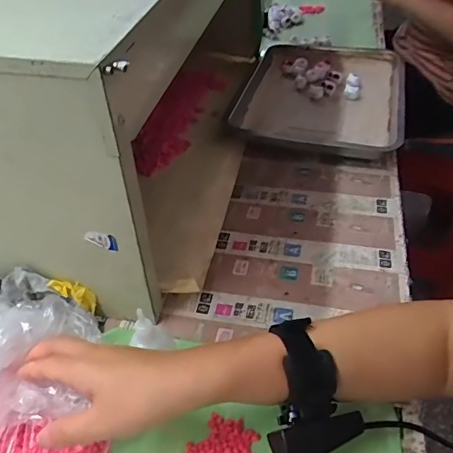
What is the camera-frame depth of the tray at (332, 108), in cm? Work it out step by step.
Edges: (228, 118), (404, 127)
Physical size parallel to the image plane ≈ 25.9 cm
Size in the image = √((404 − 228)² + (127 − 118)²) = 176 px
Focal length ≈ 460 px
Depth = focal length × physical size / size in the image = 460 × 25.9 / 176 = 67.7 cm
